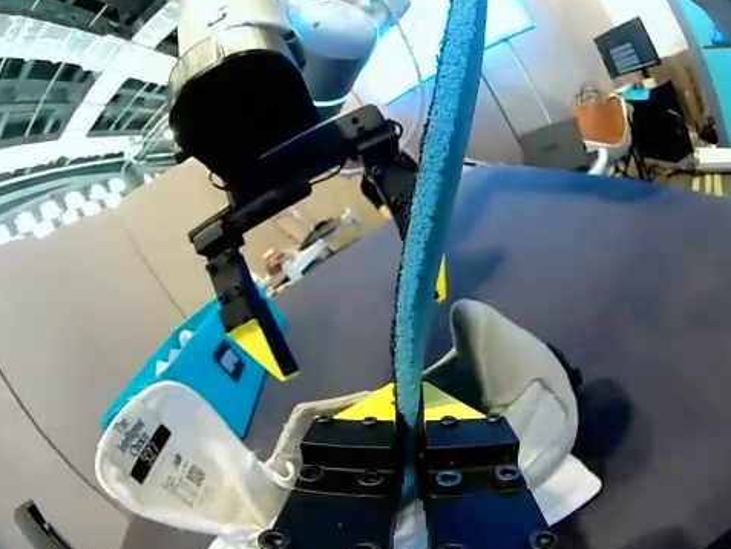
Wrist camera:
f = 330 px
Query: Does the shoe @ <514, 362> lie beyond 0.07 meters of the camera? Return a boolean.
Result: True
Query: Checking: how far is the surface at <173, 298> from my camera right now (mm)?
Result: 2120 millimeters
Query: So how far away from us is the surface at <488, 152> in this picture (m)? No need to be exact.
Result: 1.91 meters
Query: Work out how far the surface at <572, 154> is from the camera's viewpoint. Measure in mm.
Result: 1138 millimeters
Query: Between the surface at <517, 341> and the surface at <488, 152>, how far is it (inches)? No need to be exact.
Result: 83 inches
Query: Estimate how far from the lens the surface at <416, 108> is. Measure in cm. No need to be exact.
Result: 184 centimeters
